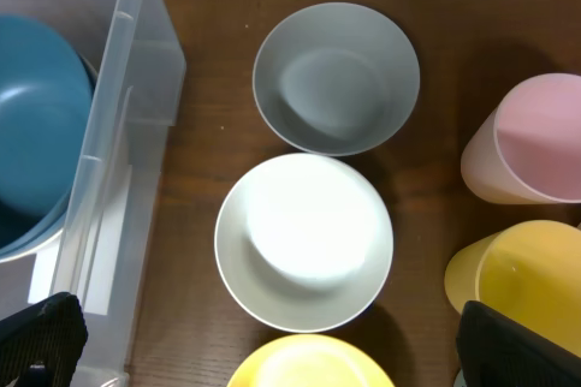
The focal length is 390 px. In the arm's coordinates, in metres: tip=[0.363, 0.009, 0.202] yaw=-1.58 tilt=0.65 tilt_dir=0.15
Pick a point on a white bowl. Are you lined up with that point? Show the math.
White bowl: at (304, 234)
Going straight down, the gripper lands at: (296, 291)
Error right in the picture: about 0.007 m
Error up in the picture: about 0.043 m
Picture right, in the arm's axes = (cos(yaw), sin(yaw)) = (cos(-1.58), sin(-1.58)) = (-0.009, -1.000)
Picture up, in the arm's axes = (-sin(yaw), cos(yaw)) = (1.000, -0.009)
Move = error right * picture right + error up * picture up = 0.007 * (-0.009, -1.000) + 0.043 * (1.000, -0.009) = (0.043, -0.007) m
Goal = tip + move = (0.363, 0.009) + (0.043, -0.007) = (0.406, 0.002) m
Length of the move = sqrt(0.043^2 + (-0.007)^2) = 0.044 m
Lined up (within 0.02 m)? 0.044 >= 0.02, so no
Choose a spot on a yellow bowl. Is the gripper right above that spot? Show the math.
Yellow bowl: at (307, 369)
Going straight down, the gripper lands at: (296, 291)
Error right in the picture: about 0.008 m
Error up in the picture: about -0.055 m
Picture right, in the arm's axes = (cos(yaw), sin(yaw)) = (cos(-1.58), sin(-1.58)) = (-0.009, -1.000)
Picture up, in the arm's axes = (-sin(yaw), cos(yaw)) = (1.000, -0.009)
Move = error right * picture right + error up * picture up = 0.008 * (-0.009, -1.000) + (-0.055) * (1.000, -0.009) = (-0.055, -0.008) m
Goal = tip + move = (0.363, 0.009) + (-0.055, -0.008) = (0.308, 0.001) m
Length of the move = sqrt((-0.055)^2 + (-0.008)^2) = 0.056 m
Lined up (within 0.02 m)? 0.056 >= 0.02, so no
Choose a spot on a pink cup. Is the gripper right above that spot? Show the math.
Pink cup: at (552, 150)
Going straight down, the gripper lands at: (296, 291)
Error right in the picture: about 0.182 m
Error up in the picture: about 0.100 m
Picture right, in the arm's axes = (cos(yaw), sin(yaw)) = (cos(-1.58), sin(-1.58)) = (-0.009, -1.000)
Picture up, in the arm's axes = (-sin(yaw), cos(yaw)) = (1.000, -0.009)
Move = error right * picture right + error up * picture up = 0.182 * (-0.009, -1.000) + 0.100 * (1.000, -0.009) = (0.098, -0.183) m
Goal = tip + move = (0.363, 0.009) + (0.098, -0.183) = (0.461, -0.174) m
Length of the move = sqrt(0.098^2 + (-0.183)^2) = 0.208 m
Lined up (within 0.02 m)? 0.208 >= 0.02, so no
